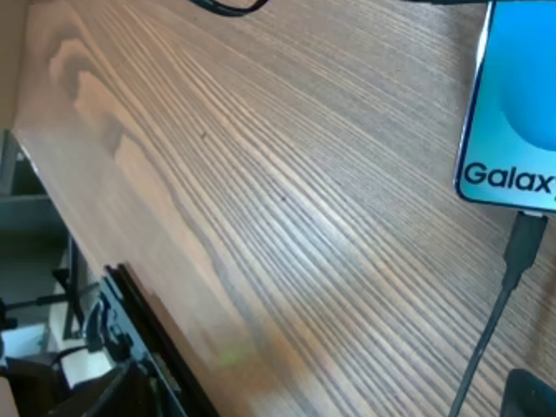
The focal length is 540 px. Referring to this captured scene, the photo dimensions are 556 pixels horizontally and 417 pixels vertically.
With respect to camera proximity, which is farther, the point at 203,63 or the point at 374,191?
the point at 203,63

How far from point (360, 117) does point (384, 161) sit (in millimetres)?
31

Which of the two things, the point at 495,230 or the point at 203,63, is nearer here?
the point at 495,230

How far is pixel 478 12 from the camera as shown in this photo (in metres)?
0.247

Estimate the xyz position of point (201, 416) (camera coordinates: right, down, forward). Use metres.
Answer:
(-0.059, 0.163, 0.431)

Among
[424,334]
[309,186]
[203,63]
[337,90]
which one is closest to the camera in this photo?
[424,334]

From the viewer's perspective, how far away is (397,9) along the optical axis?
282mm

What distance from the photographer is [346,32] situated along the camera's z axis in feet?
1.023

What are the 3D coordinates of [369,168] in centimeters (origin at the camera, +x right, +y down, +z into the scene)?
(5.3, -2.3, 30.5)

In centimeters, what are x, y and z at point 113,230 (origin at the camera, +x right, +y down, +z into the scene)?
(-16.8, 2.2, 57.1)

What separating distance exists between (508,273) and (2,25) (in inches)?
28.77

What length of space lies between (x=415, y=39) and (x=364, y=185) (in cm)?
8.5

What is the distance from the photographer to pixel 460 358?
267mm

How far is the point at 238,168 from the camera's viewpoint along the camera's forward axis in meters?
0.401

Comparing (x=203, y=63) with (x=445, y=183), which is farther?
(x=203, y=63)

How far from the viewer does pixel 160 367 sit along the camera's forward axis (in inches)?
18.08

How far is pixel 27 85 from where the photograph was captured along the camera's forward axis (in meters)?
0.753

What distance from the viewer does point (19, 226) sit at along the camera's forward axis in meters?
2.377

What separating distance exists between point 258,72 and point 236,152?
61 mm

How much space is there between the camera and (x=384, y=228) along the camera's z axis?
29.9cm

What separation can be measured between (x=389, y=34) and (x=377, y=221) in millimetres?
104

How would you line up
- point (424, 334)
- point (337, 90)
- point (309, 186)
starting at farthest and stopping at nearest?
1. point (309, 186)
2. point (337, 90)
3. point (424, 334)

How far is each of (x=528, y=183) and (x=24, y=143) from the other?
740mm
